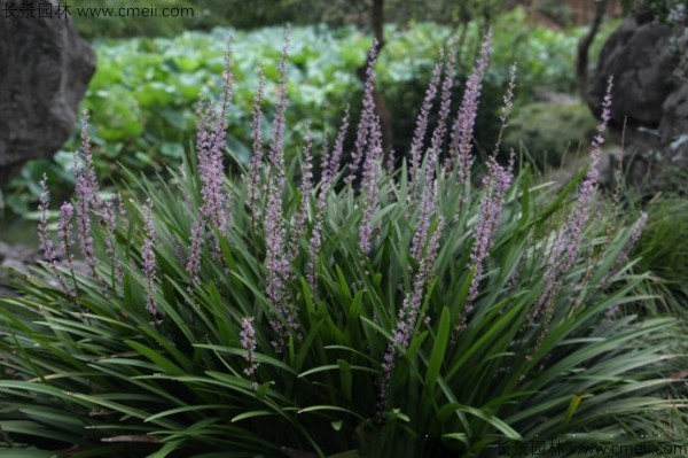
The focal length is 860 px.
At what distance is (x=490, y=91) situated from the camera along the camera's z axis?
27.9 ft

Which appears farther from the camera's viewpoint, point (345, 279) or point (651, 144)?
point (651, 144)

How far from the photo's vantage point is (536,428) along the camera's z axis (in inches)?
113

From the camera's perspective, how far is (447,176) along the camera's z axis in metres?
4.39

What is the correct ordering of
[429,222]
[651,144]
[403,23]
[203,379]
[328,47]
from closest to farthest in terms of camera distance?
1. [203,379]
2. [429,222]
3. [651,144]
4. [403,23]
5. [328,47]

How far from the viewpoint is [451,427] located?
2.77m

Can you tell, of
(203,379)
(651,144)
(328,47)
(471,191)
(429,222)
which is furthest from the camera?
(328,47)

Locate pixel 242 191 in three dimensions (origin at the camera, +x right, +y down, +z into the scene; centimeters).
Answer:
(-42, -16, 357)

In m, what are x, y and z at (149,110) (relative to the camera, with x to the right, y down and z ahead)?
(-2.13, -1.29, 9.46)

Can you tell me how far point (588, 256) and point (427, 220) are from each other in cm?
72

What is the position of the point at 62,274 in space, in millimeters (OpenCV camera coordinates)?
(-1140, 186, 3502)

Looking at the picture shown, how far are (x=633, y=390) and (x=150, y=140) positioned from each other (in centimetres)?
699

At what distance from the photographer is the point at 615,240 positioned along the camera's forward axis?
3.94 metres

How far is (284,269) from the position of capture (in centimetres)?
283

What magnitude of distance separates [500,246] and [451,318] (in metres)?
0.58

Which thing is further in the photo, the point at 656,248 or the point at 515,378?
the point at 656,248

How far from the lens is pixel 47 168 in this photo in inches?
324

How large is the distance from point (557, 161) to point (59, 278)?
4.93 metres

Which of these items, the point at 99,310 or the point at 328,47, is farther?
the point at 328,47

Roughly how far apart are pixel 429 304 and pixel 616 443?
78 centimetres

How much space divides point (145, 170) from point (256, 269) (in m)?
6.34

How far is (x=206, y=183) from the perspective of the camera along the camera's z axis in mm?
2914

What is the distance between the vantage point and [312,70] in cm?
1116
